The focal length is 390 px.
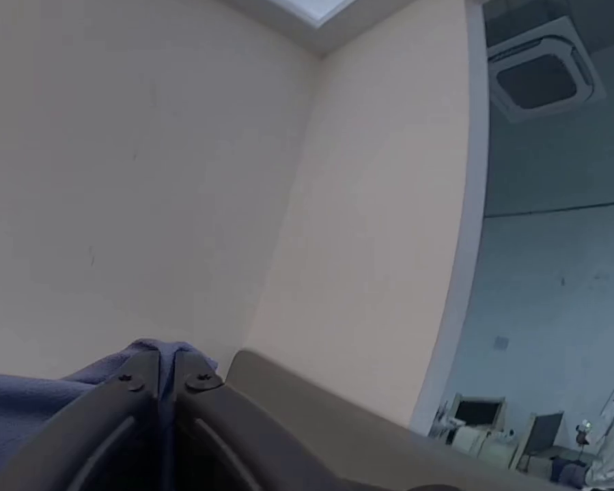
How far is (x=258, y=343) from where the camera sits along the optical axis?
4.847ft

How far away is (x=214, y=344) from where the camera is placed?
1.468 m

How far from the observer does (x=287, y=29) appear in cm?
160.6

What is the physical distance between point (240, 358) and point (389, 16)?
1475 millimetres

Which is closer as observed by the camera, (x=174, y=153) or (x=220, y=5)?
(x=174, y=153)

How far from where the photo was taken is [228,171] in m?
1.488

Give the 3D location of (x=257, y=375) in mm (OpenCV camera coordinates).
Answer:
(-150, 450, 1303)

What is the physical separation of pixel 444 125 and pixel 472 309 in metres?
4.717

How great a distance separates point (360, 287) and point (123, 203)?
2.778 feet

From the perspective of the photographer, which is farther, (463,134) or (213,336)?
(213,336)

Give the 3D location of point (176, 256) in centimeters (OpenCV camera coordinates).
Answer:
(-47.3, 4.5, 136.9)

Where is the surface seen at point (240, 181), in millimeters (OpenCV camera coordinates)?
(-263, -255, 1518)

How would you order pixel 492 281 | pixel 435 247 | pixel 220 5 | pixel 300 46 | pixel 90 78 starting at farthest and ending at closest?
pixel 492 281
pixel 300 46
pixel 220 5
pixel 90 78
pixel 435 247

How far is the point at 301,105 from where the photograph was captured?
1.701m

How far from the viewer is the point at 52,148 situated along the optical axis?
108.4 centimetres

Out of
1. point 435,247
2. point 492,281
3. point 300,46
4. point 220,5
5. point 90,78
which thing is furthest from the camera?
point 492,281

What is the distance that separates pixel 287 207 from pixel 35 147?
1.029 m

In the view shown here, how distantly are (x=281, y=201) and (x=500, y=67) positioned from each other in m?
2.444

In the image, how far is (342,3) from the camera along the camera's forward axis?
4.758ft

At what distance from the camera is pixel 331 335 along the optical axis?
1210mm

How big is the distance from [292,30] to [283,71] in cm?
20.5

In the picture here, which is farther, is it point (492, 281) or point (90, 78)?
point (492, 281)

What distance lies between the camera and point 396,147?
4.086 ft
